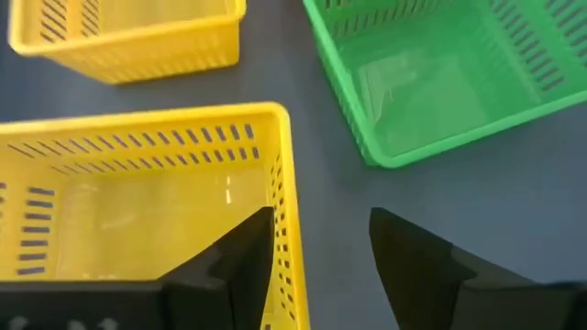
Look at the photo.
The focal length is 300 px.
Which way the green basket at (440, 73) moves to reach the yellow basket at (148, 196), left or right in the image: left.
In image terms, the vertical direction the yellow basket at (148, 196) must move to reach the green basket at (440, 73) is up.
